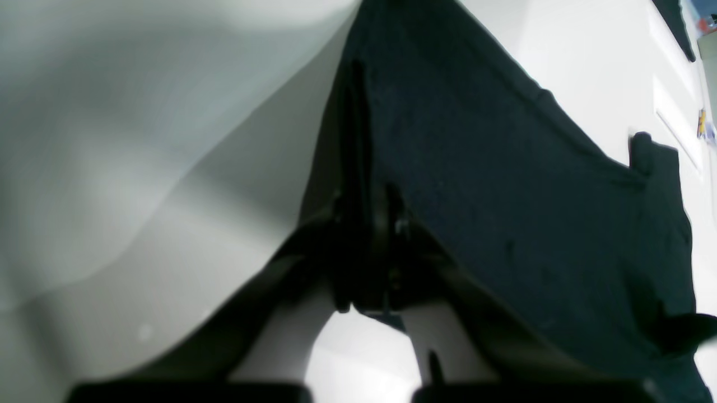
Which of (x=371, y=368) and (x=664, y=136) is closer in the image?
(x=371, y=368)

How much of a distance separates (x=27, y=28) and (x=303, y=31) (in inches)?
6.41

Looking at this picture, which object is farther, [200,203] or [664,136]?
[664,136]

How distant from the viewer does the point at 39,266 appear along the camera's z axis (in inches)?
5.81

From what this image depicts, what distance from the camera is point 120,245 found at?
0.533ft

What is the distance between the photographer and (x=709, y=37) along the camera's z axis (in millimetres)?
800

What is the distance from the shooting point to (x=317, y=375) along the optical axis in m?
0.188

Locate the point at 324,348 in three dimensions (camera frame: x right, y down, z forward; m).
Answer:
(-0.026, 0.092, 0.194)

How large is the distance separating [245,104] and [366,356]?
189 mm

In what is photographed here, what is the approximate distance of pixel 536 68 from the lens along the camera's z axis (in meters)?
0.363

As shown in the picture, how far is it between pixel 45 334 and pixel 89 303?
2.1 centimetres

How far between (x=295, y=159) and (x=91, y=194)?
11.3cm

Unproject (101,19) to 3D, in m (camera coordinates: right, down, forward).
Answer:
(-0.161, -0.113, 0.183)

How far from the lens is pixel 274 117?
8.31 inches

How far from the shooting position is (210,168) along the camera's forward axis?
18.9 cm

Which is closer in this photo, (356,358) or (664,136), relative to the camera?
(356,358)

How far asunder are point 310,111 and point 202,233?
0.110 meters

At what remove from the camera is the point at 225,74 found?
0.675ft

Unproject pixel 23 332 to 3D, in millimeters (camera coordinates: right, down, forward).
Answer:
(-162, 61, 140)

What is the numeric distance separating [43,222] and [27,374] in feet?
0.237

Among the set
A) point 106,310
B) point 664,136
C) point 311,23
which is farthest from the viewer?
point 664,136

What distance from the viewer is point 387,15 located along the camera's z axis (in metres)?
0.255

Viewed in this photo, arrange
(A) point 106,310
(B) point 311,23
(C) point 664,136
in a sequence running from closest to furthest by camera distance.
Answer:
(A) point 106,310 → (B) point 311,23 → (C) point 664,136
